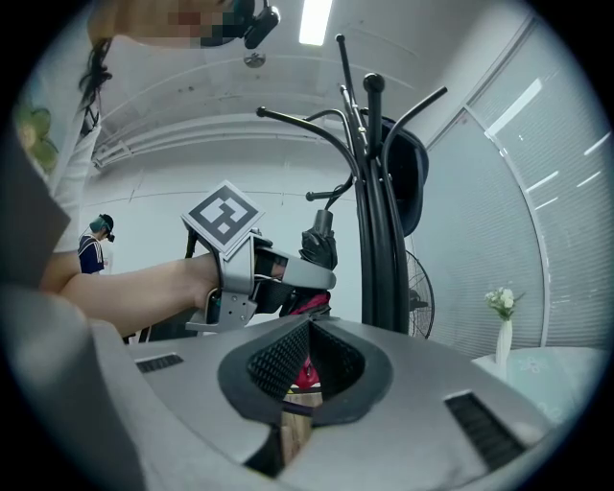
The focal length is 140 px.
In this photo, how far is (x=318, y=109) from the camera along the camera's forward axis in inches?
63.87

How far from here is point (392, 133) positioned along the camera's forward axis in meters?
0.20

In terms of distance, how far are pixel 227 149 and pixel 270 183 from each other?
91.2 cm

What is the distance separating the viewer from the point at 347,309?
4.584 ft

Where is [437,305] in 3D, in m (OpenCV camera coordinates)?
(1.175, 0.565, 0.989)

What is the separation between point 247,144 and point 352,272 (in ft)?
7.19

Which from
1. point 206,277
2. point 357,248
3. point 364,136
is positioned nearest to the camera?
point 206,277

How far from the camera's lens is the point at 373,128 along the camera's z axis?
0.450 feet

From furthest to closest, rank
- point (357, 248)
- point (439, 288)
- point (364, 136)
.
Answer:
point (357, 248)
point (439, 288)
point (364, 136)

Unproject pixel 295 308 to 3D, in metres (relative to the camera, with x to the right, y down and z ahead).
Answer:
(-0.015, 0.082, 0.173)

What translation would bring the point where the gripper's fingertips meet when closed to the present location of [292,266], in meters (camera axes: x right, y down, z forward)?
(-0.011, -0.028, 0.051)

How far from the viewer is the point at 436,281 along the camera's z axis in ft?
3.41

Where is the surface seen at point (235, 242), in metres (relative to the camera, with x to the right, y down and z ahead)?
(-0.066, -0.001, 0.123)

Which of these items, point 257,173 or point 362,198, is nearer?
point 362,198

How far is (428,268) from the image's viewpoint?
114.9 centimetres

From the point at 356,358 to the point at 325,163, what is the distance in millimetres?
2226

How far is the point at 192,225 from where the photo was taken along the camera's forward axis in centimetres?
11.2

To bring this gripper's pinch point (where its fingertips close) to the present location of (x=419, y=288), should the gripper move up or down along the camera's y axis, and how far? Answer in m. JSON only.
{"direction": "down", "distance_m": 0.228}

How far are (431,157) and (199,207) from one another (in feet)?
6.11

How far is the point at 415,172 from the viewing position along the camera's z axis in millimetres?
185

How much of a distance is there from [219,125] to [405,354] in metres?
2.14

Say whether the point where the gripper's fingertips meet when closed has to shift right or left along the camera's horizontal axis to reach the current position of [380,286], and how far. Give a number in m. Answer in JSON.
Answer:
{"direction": "right", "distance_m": 0.098}

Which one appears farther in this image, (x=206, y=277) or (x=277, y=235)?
(x=277, y=235)

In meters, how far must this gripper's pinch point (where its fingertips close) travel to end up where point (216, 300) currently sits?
0.09

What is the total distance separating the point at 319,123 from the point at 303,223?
113.6 centimetres

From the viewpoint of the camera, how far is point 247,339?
0.07 m

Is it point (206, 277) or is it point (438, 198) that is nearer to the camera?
point (206, 277)
